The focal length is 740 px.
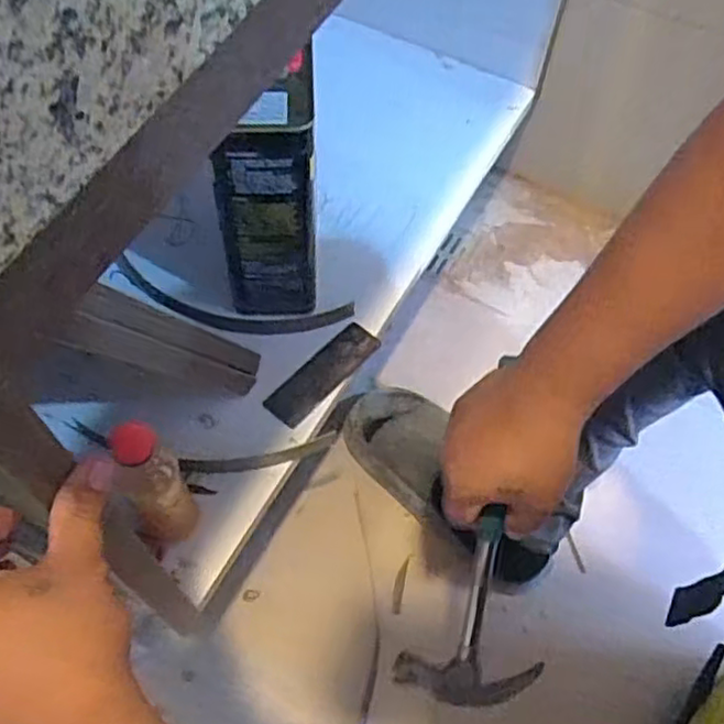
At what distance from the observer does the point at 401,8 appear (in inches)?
37.84

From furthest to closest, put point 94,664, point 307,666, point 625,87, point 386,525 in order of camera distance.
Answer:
1. point 625,87
2. point 386,525
3. point 307,666
4. point 94,664

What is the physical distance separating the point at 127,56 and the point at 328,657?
68.6 cm

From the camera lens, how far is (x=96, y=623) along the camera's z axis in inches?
11.79

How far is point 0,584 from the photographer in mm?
293

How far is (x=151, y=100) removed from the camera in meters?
0.236

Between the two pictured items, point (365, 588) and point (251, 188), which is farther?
point (365, 588)

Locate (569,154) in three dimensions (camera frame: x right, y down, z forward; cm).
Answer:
(28.8, -28.4, 106.7)

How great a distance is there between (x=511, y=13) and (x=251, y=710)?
84.7cm

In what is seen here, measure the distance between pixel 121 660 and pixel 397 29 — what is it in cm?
89.8

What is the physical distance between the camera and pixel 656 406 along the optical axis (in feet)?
2.093

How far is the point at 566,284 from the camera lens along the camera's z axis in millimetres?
1048

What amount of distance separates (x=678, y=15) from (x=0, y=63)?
909mm

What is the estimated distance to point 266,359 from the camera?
0.756 meters

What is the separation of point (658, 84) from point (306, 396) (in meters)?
0.615

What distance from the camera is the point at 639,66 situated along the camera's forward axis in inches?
37.91

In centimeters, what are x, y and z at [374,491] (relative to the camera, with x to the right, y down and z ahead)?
(1.5, 15.5, 86.5)

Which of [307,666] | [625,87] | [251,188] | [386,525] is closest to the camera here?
[251,188]

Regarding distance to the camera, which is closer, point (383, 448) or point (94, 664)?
point (94, 664)

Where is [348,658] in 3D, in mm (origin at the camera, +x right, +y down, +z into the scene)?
(-15, 321, 772)

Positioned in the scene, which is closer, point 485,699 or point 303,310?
point 485,699

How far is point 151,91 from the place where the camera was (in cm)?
23.4

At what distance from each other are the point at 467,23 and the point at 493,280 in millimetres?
319
